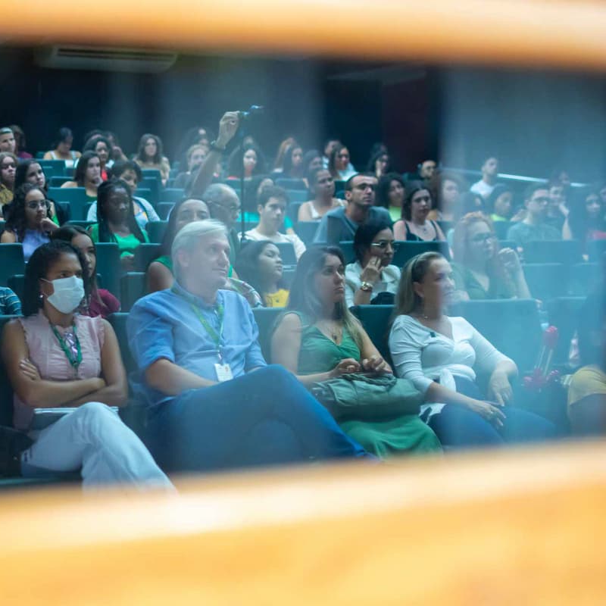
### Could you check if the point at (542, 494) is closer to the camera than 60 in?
no

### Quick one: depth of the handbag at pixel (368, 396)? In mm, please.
Estimated at 4952 mm.

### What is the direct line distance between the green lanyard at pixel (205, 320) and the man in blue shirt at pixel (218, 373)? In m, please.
About 0.211 m, straight-line.

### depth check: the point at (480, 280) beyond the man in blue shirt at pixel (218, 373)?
yes

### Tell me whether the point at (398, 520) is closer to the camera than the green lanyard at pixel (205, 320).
yes

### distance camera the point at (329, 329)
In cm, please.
513.9 cm or so.

